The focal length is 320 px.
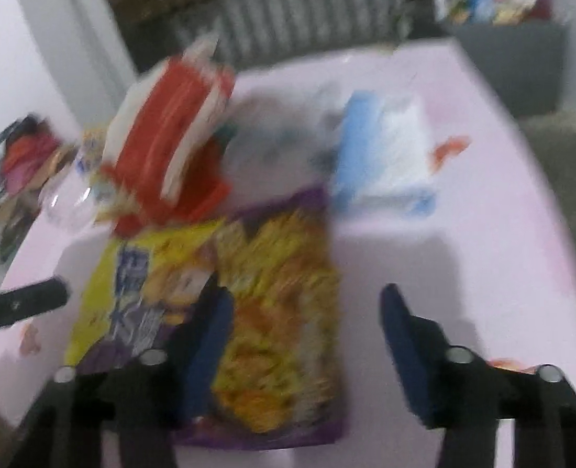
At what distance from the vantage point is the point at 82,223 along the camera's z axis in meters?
0.38

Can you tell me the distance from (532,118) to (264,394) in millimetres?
1371

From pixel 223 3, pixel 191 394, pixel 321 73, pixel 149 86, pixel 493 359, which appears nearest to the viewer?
pixel 191 394

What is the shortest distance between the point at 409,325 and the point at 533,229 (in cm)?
19.6

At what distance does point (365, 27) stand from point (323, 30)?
32.1 centimetres

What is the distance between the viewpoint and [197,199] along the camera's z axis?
295 millimetres

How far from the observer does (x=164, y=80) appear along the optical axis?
24.6 centimetres

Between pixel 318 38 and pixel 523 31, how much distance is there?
1.72 metres

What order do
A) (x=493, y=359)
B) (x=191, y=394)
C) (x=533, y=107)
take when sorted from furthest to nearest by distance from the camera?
1. (x=533, y=107)
2. (x=493, y=359)
3. (x=191, y=394)

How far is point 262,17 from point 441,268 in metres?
2.47

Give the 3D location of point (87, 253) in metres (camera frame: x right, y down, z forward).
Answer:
(-0.248, 0.026, 0.341)

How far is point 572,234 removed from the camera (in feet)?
2.06

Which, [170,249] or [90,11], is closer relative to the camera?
[170,249]

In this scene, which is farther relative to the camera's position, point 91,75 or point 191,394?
point 91,75

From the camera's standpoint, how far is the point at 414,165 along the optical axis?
0.795ft

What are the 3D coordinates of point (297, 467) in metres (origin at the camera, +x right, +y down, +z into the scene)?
(0.002, 0.133, 0.148)

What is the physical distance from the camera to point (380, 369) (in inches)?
6.93

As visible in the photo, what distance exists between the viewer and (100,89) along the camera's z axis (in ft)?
3.96

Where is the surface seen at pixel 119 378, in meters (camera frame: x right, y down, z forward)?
(-0.047, 0.040, 0.074)

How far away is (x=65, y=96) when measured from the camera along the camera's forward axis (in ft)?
3.43

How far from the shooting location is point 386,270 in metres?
0.22

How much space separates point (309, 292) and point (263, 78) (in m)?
0.47

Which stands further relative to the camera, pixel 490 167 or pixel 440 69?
pixel 440 69
